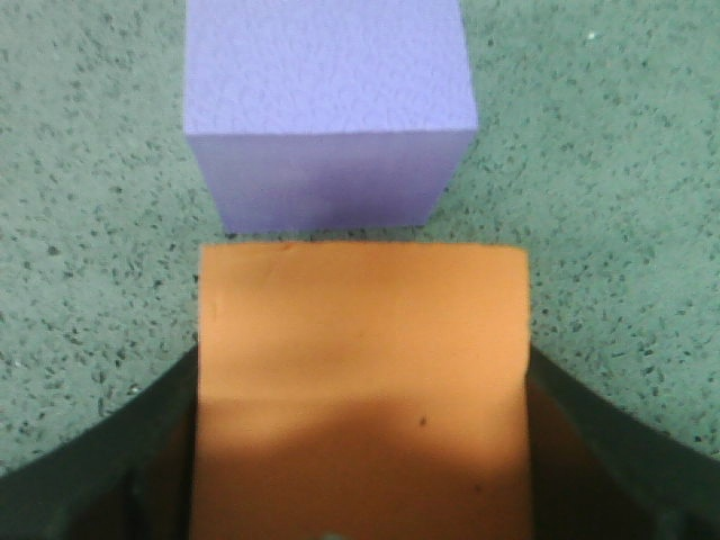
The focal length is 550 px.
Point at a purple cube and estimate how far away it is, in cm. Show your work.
Location: (331, 113)
Endpoints: (185, 116), (477, 116)
Span in the image = 477 - 185 = 292 px
Real span ~ 6.0 cm
Distance = focal length * real span / span in the image = 550 * 6.0 / 292 = 11.3 cm
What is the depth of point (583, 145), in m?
0.185
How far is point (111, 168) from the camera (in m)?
0.170
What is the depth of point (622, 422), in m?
0.082
